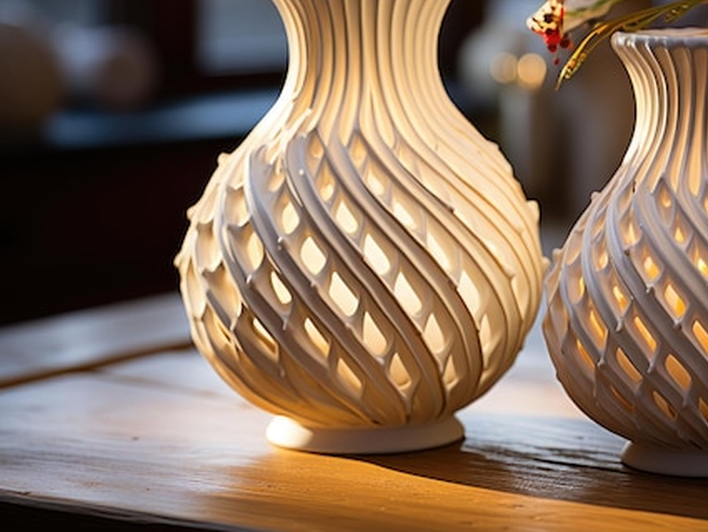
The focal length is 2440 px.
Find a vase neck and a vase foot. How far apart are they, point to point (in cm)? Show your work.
Vase neck: at (360, 32), depth ≈ 129.2 cm
Vase foot: at (363, 437), depth ≈ 132.3 cm
Difference in the image plane ≈ 21.7 cm
Depth difference = 132.3 - 129.2 = 3.1 cm
Straight-line distance = √(difference in the image plane² + depth difference²) = √(21.7² + 3.1²) = 21.9 cm
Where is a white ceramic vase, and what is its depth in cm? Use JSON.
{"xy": [363, 232], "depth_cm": 125.7}
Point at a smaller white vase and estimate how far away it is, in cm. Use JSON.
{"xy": [703, 274], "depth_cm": 122.2}
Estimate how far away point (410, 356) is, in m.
1.266
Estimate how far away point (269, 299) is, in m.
1.259
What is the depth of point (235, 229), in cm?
126.8
